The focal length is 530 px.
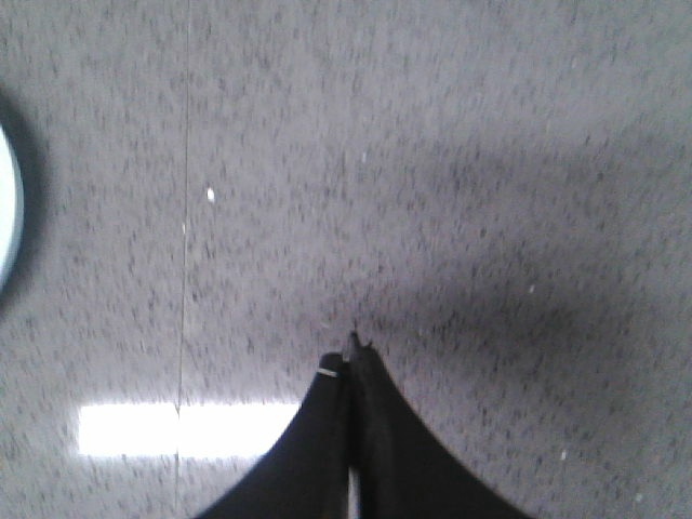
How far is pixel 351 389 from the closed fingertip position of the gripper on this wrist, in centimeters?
2.2

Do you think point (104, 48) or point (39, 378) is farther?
point (104, 48)

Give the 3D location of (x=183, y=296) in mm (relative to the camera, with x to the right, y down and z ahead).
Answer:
(-82, 26, 275)

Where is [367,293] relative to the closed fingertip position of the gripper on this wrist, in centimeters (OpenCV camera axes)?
(0.9, -0.8, 15.4)

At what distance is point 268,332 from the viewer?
0.885ft

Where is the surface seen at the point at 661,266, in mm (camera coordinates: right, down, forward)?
(158, 10, 267)

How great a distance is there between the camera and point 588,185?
27.4 cm

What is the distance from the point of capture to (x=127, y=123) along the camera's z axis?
0.289 meters

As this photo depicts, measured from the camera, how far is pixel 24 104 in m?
0.294

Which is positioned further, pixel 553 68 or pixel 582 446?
pixel 553 68

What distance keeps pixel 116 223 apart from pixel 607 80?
268mm

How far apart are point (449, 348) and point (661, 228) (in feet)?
0.402

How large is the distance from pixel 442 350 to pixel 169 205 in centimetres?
16.0

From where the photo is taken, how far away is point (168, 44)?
0.295 m

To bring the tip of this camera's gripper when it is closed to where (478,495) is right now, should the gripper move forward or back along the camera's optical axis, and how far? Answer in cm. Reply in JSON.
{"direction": "back", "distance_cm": 5.2}

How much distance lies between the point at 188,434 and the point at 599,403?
201 mm

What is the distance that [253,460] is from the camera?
0.262 metres

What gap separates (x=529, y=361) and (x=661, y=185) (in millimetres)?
112

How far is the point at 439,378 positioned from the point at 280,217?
0.114 metres

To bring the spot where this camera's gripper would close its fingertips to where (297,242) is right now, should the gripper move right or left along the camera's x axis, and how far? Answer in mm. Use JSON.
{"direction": "left", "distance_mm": 26}

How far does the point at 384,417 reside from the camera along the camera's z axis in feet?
0.278

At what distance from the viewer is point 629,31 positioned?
0.285m

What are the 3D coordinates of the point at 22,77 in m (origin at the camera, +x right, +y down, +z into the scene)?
(-0.177, -0.094, 0.296)

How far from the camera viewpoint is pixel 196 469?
26.2cm
